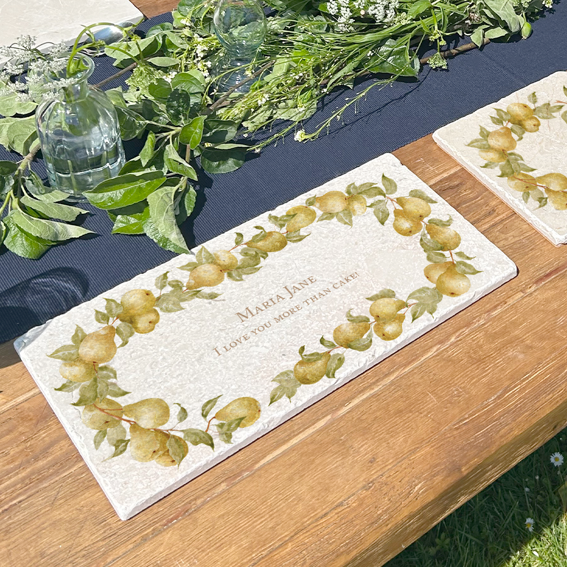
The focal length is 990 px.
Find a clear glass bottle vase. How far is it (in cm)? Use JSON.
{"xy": [79, 134], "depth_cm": 87.2}
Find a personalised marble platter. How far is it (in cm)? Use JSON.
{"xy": [254, 328], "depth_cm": 83.1}
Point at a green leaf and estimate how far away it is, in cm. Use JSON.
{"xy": [46, 228], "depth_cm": 88.4}
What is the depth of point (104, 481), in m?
0.746
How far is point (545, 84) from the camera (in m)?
1.051
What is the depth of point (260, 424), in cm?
78.0
